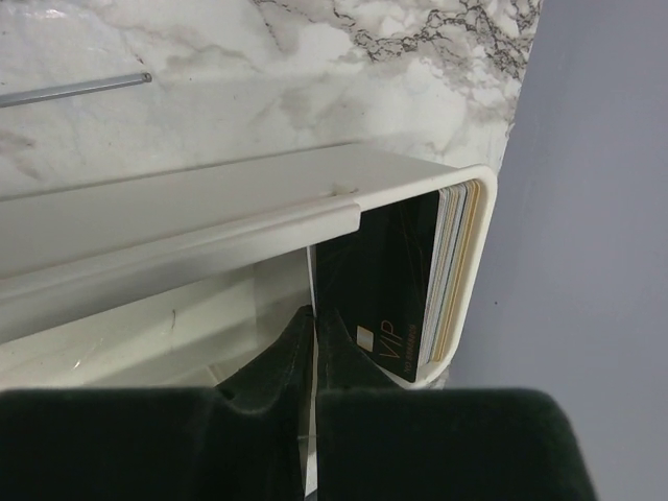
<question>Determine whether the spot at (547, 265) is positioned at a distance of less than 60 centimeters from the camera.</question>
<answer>Yes</answer>
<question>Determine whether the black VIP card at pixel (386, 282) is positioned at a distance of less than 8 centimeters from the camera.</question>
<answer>No</answer>
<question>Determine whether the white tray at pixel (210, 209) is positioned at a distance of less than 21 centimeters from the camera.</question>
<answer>Yes</answer>
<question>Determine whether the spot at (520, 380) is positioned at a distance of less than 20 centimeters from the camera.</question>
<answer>No</answer>
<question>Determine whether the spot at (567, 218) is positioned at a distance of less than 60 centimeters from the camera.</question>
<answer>Yes</answer>
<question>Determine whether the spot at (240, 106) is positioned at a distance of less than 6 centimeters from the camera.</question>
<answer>No</answer>
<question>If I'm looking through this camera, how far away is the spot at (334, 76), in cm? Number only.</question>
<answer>15.7</answer>
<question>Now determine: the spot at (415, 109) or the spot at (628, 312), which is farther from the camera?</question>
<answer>spot at (628, 312)</answer>
